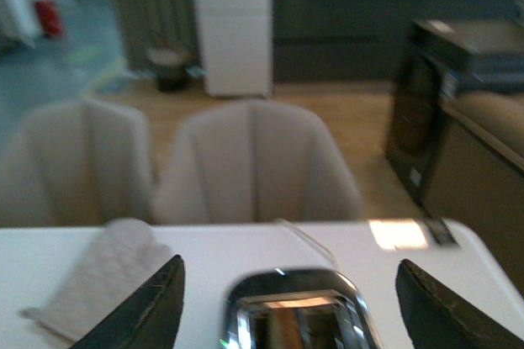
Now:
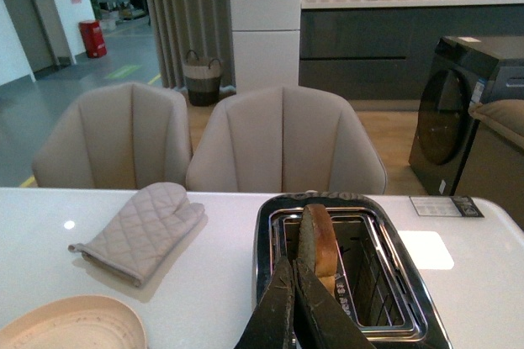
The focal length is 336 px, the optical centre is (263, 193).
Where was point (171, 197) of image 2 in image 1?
[134, 239]
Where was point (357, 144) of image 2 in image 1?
[330, 165]
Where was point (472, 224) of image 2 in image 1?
[445, 257]
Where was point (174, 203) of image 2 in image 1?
[138, 247]
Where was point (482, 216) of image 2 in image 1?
[457, 245]
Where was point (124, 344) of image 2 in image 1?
out of view
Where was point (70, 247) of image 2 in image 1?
[22, 312]
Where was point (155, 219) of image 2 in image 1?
[117, 270]
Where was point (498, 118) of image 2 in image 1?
[469, 114]
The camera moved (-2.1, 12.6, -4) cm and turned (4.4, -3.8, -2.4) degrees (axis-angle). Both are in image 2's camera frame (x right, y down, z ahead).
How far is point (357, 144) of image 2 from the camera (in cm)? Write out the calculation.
Same point in image 1: (330, 165)
Lens distortion: small
Without the rotation = (330, 165) rotated by (-4.4, 3.8, 2.4) degrees = (354, 194)
Disparity in y = 194 − 144 = 50 px
Pixels from centre = 194 − 193 = 1 px
Depth = (focal length × move down − pixels from centre × move ahead) / disparity = (336 × 12.6 − 1 × (-4)) / 50 = (4233.6 − (-4)) / 50 = 4237.6 / 50 = 84.8 cm
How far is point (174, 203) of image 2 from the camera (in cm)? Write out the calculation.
Same point in image 1: (138, 247)
Lens distortion: small
Without the rotation = (138, 247) rotated by (-4.4, 3.8, 2.4) degrees = (159, 268)
Disparity in y = 268 − 203 = 65 px
Pixels from centre = 268 − 193 = 75 px
Depth = (focal length × move down − pixels from centre × move ahead) / disparity = (336 × 12.6 − 75 × (-4)) / 65 = (4233.6 − (-300)) / 65 = 4533.6 / 65 = 69.7 cm
